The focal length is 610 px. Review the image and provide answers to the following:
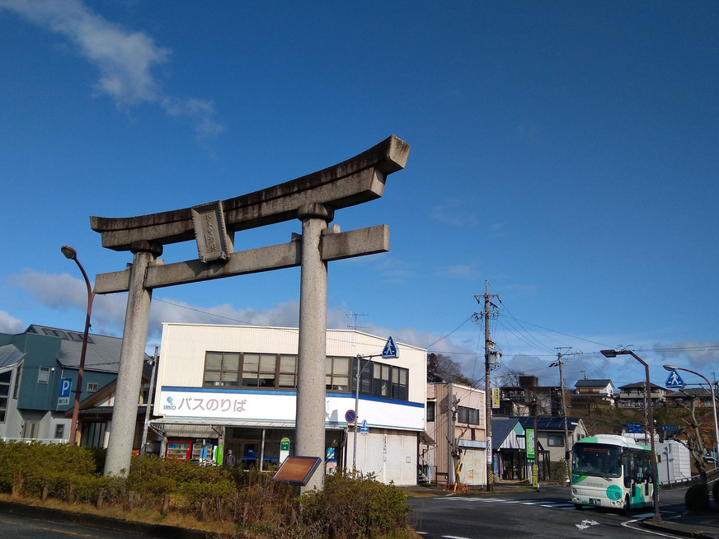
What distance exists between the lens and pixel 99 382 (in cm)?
4312

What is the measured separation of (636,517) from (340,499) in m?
19.0

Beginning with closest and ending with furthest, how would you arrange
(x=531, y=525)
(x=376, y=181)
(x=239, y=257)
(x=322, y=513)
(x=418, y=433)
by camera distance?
1. (x=322, y=513)
2. (x=376, y=181)
3. (x=239, y=257)
4. (x=531, y=525)
5. (x=418, y=433)

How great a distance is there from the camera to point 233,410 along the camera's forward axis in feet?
101

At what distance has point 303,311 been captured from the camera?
37.9 feet

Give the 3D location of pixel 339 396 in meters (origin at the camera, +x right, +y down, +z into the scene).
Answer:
(-1.05, 6.51, 31.01)

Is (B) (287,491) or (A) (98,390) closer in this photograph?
(B) (287,491)

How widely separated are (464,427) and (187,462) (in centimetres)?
3204

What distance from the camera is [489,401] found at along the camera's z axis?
118 feet

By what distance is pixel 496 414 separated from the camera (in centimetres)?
7849

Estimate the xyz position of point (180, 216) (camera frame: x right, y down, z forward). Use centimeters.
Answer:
(-426, -126, 1429)

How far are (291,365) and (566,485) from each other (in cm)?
3281

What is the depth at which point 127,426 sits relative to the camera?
14008mm

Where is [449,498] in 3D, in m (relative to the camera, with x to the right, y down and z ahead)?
(4.29, 10.90, 28.76)

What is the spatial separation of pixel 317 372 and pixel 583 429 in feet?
196

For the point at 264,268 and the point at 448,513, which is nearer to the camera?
the point at 264,268

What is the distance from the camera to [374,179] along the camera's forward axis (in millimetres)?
10970

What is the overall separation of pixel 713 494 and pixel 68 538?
1148 inches

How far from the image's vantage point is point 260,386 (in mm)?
31717

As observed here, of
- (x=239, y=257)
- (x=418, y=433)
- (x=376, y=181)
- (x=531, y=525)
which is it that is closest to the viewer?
(x=376, y=181)

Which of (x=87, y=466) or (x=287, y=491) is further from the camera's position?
(x=87, y=466)

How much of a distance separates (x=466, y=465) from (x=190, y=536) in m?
33.9

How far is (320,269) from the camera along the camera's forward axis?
11.6 meters
